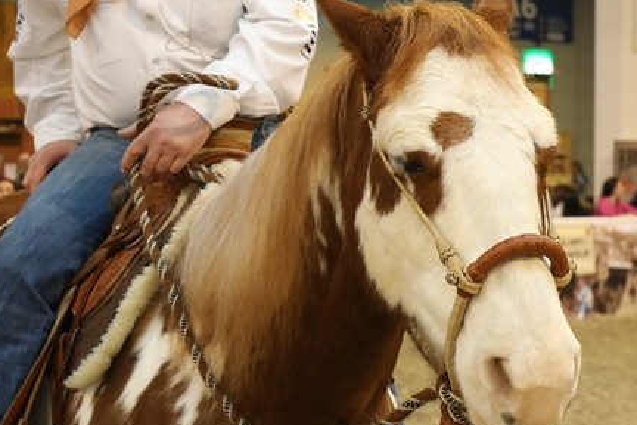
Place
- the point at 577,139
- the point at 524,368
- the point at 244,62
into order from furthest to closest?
the point at 577,139 > the point at 244,62 > the point at 524,368

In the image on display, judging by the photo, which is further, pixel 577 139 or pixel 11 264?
pixel 577 139

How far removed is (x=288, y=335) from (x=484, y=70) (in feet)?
1.67

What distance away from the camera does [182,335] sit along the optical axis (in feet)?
6.68

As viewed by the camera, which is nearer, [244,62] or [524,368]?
[524,368]

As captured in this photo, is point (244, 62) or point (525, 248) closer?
point (525, 248)

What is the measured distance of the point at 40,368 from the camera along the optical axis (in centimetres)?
226

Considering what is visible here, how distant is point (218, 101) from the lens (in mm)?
2189

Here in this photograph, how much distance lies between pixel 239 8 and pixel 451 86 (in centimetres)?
93

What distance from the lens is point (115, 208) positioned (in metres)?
2.35

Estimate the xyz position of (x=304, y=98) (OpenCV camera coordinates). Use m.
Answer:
(-0.02, -0.18, 1.91)

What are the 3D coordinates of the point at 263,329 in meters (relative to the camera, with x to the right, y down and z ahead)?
(-0.08, 0.18, 1.85)

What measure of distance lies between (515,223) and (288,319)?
1.59 feet

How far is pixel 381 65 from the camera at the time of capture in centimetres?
166

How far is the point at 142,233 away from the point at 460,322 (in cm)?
95

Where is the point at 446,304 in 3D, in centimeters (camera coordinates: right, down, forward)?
(16, 11, 149)

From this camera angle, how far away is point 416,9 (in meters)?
1.66

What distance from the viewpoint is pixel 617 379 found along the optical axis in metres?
7.67

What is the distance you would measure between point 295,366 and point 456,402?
37 centimetres

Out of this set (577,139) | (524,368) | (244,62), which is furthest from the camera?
(577,139)

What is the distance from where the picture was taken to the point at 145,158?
2.20 m

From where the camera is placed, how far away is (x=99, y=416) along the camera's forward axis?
6.90 ft

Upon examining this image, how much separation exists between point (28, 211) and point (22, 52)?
522 mm
